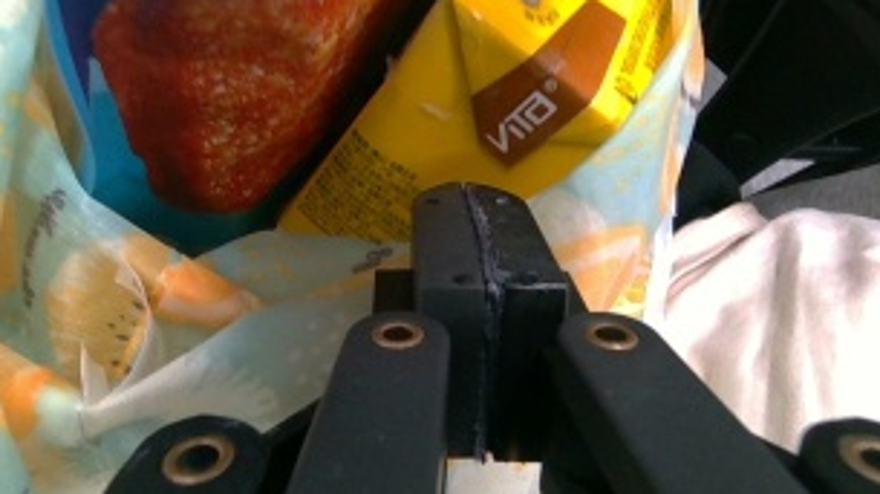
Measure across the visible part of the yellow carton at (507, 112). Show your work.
Actual size ≈ 3.4 cm
Edges: (416, 37), (572, 166)
Size in the image = √((572 − 416)² + (166 − 37)²) = 202 px
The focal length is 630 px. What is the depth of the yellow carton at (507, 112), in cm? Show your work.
Depth = focal length × actual size ÷ size in the image = 630 × 3.4 ÷ 202 = 10.6 cm
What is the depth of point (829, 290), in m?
0.23
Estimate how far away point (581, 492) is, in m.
0.07
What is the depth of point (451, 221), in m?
0.09
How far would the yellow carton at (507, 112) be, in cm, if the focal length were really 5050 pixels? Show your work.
Depth = focal length × actual size ÷ size in the image = 5050 × 3.4 ÷ 202 = 85.0 cm
